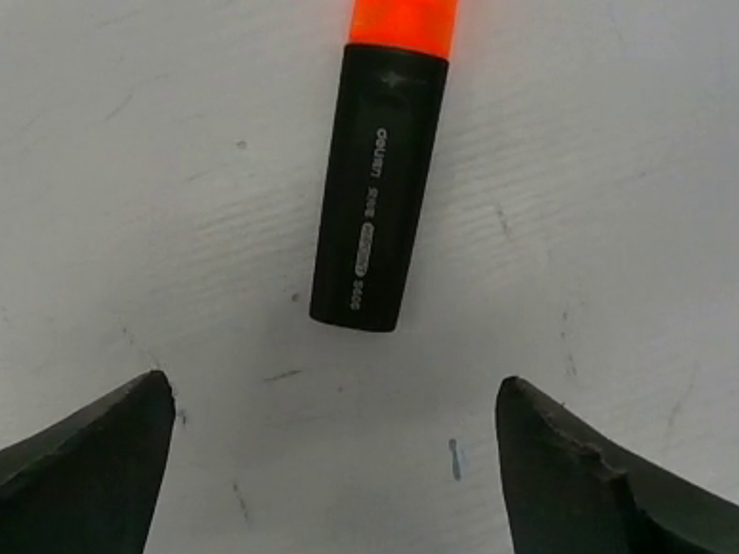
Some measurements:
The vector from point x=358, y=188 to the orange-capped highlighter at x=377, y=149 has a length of 11mm.
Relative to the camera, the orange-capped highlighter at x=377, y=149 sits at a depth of 193mm.
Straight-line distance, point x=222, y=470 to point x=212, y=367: 30mm.
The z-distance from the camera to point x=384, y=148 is 193mm.
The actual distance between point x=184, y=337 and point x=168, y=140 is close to 55mm.
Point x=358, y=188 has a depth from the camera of 194mm.
